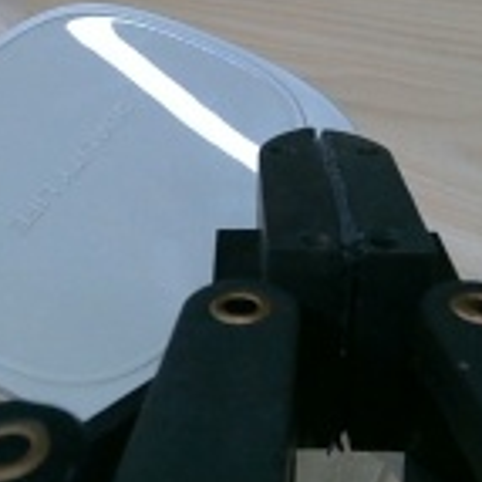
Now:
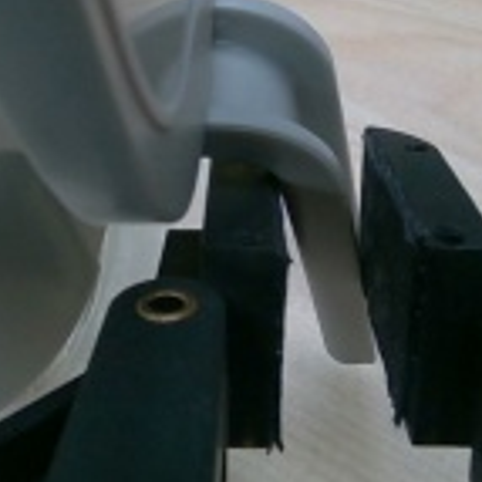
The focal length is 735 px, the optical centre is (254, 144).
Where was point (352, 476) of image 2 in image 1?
out of view
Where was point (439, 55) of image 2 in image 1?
out of view
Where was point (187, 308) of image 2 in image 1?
on the gripper
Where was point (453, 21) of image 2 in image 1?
out of view
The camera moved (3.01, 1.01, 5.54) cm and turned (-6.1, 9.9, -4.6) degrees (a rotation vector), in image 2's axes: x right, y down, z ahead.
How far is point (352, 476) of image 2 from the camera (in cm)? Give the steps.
In image 1: out of view, so can't triangulate
Depth ~ 14.1 cm
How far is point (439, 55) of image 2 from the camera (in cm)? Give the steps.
In image 1: out of view, so can't triangulate
Depth ~ 20.8 cm
